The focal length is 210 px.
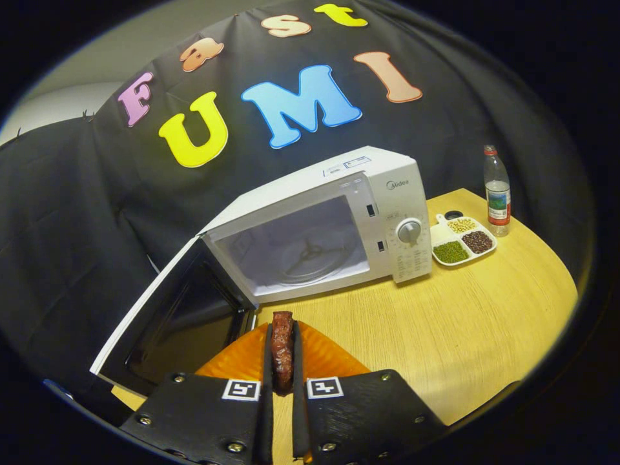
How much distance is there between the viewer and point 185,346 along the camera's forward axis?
0.195m

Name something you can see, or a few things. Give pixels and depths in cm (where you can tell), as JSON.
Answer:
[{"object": "white microwave", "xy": [329, 219]}, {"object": "glass turntable", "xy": [309, 256]}, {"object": "orange plate", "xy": [245, 358], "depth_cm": 8.5}, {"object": "clear water bottle", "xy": [496, 191]}, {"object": "wooden table", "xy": [458, 323]}, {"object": "white divided dish", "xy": [460, 241], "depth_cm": 35.6}]

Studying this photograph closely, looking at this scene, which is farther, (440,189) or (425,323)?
(440,189)

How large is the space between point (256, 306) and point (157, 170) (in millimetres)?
801

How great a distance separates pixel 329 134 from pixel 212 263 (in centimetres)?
59.1

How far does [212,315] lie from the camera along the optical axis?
29.2 cm

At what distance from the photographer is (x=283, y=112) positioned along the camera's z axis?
2.031ft

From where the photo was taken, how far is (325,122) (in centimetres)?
62.9

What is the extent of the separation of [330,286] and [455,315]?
0.242 m

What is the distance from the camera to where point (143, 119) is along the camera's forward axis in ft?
1.996

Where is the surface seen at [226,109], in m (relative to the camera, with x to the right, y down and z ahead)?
(-0.289, -0.533, 0.615)

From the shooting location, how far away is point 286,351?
0.308 feet

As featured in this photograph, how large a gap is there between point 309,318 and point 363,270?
14.5 cm

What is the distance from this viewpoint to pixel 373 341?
0.271 meters

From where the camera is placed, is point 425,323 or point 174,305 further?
point 425,323

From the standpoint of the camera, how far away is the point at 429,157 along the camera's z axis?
24.13 inches

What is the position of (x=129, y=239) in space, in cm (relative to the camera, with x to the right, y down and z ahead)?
(-89.1, 2.8, 77.3)
